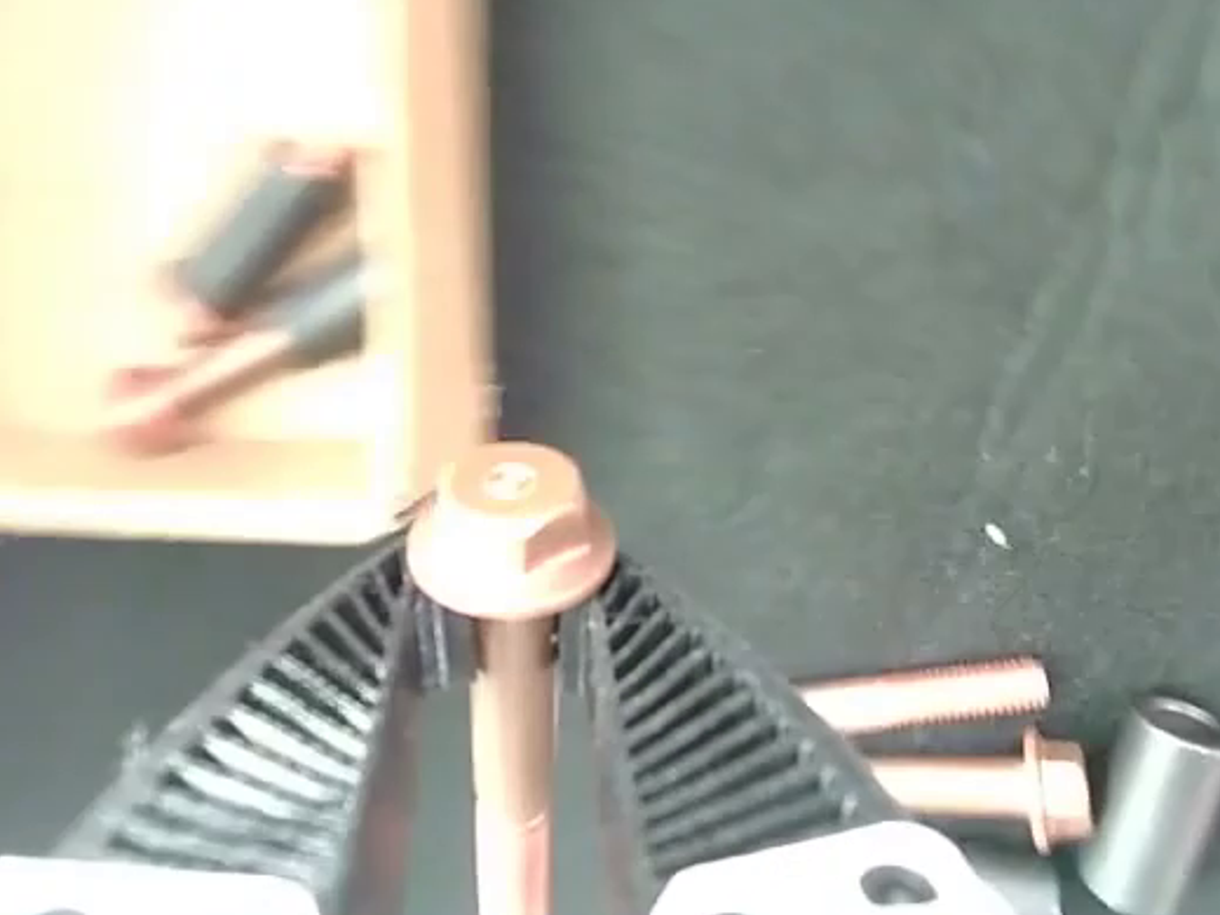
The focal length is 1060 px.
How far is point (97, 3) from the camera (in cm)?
22.9
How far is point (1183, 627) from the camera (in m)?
0.191
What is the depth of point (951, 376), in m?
0.195
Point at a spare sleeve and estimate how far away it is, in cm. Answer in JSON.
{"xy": [1160, 808], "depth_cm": 19.3}
